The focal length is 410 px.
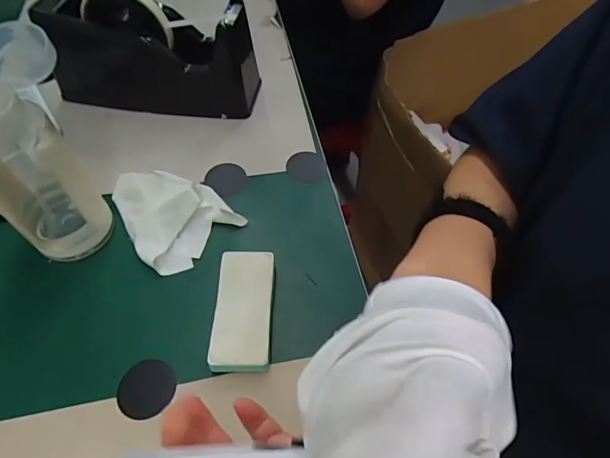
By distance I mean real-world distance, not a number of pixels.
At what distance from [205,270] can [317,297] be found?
9.2 centimetres

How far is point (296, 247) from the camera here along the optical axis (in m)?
0.34

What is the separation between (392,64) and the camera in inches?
27.79

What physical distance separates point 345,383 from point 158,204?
0.27 metres

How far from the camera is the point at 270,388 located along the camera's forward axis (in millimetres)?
273

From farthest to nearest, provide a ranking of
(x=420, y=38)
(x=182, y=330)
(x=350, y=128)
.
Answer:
(x=350, y=128) → (x=420, y=38) → (x=182, y=330)

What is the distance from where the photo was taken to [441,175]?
1.820ft

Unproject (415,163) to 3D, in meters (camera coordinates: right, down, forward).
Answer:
(0.159, -0.094, 0.585)

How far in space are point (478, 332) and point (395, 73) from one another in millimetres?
676

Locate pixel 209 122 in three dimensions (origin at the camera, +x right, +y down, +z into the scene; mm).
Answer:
(-100, -111, 424)

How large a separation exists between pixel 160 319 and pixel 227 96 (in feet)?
0.75

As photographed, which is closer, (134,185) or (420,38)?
(134,185)

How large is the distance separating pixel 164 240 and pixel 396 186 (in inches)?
17.17

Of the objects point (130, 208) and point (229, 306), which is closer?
point (229, 306)

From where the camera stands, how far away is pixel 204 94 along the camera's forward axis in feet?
1.34

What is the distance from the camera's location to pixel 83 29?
392 millimetres

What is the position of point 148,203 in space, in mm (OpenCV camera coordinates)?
(-132, -21, 342)

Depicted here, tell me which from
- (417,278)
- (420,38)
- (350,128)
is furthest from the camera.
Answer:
(350,128)

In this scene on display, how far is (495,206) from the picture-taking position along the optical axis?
0.27 metres

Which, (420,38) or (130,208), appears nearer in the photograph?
(130,208)

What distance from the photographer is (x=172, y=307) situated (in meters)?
0.31

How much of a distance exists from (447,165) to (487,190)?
0.912 feet

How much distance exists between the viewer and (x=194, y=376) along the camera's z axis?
279mm
